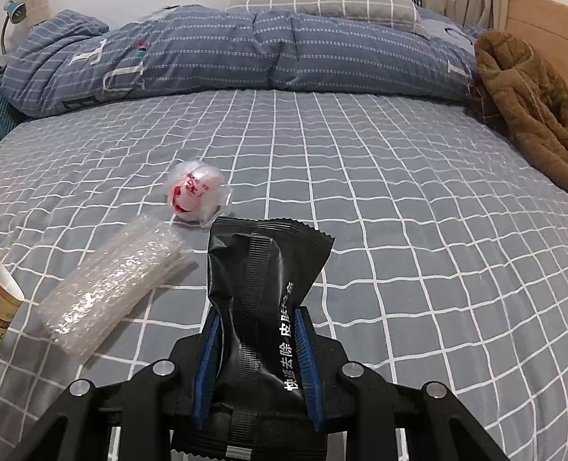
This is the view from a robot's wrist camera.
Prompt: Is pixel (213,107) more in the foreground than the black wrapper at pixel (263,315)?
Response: no

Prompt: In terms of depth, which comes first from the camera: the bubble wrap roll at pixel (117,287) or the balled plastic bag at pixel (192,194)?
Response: the bubble wrap roll

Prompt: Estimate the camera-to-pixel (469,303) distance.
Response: roughly 0.218 m

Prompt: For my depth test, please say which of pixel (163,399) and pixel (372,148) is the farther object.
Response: pixel (372,148)

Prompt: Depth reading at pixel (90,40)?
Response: roughly 0.610 m

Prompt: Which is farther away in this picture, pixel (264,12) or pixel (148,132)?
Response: pixel (264,12)

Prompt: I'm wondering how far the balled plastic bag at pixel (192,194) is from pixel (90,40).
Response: roughly 0.903 m

